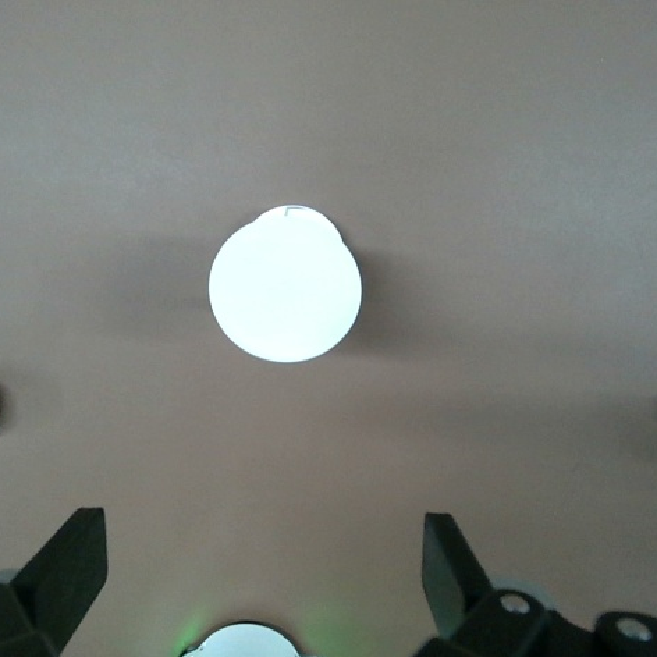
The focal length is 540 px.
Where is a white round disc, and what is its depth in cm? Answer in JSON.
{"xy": [284, 279], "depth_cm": 40.7}
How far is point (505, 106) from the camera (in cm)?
58.8
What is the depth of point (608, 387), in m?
0.64
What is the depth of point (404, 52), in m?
0.58
